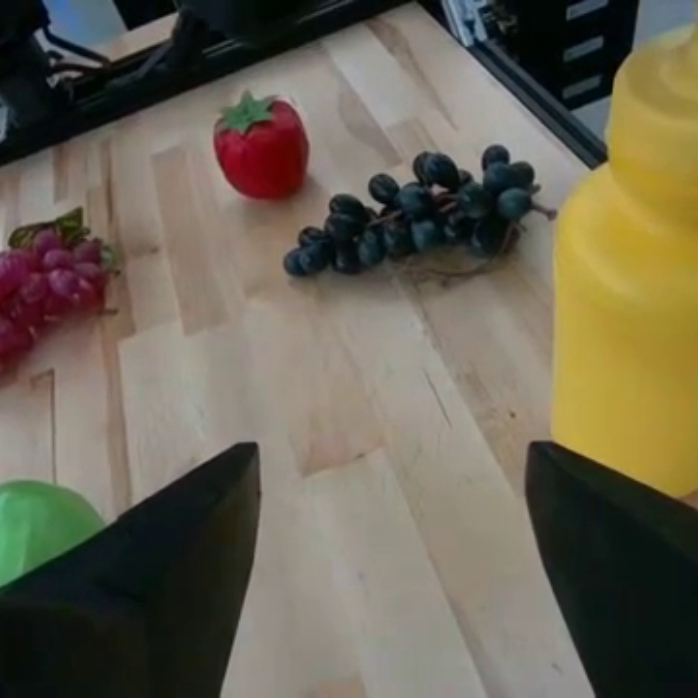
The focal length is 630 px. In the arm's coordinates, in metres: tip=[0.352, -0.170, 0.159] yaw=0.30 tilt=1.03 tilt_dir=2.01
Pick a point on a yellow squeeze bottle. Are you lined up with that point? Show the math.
Yellow squeeze bottle: at (693, 243)
Where the gripper would land if lowered straight down: (464, 673)
Gap right in the image ≈ 0.078 m
Gap up in the image ≈ 0.072 m
Image right, in the arm's axes = (cos(yaw), sin(yaw)) = (cos(0.30), sin(0.30)) = (0.955, 0.296)
Image up, in the arm's axes = (-sin(yaw), cos(yaw)) = (-0.296, 0.955)
Move = gap right · image right + gap up · image up = 0.078 · (0.955, 0.296) + 0.072 · (-0.296, 0.955) = (0.053, 0.092) m
Target = tip + move = (0.352, -0.170) + (0.053, 0.092) = (0.405, -0.078) m
Length of the move = √(0.053² + 0.092²) = 0.106 m
Lined up (within 0.02 m)? 0.106 ≥ 0.02, so no
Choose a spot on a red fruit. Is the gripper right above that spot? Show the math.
Red fruit: at (258, 136)
Where the gripper would land if lowered straight down: (464, 673)
Gap right in the image ≈ -0.092 m
Gap up in the image ≈ 0.309 m
Image right, in the arm's axes = (cos(yaw), sin(yaw)) = (cos(0.30), sin(0.30)) = (0.955, 0.296)
Image up, in the arm's axes = (-sin(yaw), cos(yaw)) = (-0.296, 0.955)
Move = gap right · image right + gap up · image up = -0.092 · (0.955, 0.296) + 0.309 · (-0.296, 0.955) = (-0.179, 0.268) m
Target = tip + move = (0.352, -0.170) + (-0.179, 0.268) = (0.173, 0.098) m
Length of the move = √((-0.179)² + 0.268²) = 0.322 m
Lined up (within 0.02 m)? 0.322 ≥ 0.02, so no
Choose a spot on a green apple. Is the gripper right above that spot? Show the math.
Green apple: at (30, 516)
Where the gripper would land if lowered straight down: (464, 673)
Gap right in the image ≈ -0.166 m
Gap up in the image ≈ 0.052 m
Image right, in the arm's axes = (cos(yaw), sin(yaw)) = (cos(0.30), sin(0.30)) = (0.955, 0.296)
Image up, in the arm's axes = (-sin(yaw), cos(yaw)) = (-0.296, 0.955)
Move = gap right · image right + gap up · image up = -0.166 · (0.955, 0.296) + 0.052 · (-0.296, 0.955) = (-0.174, 0.001) m
Target = tip + move = (0.352, -0.170) + (-0.174, 0.001) = (0.178, -0.169) m
Length of the move = √((-0.174)² + 0.001²) = 0.174 m
Lined up (within 0.02 m)? 0.174 ≥ 0.02, so no
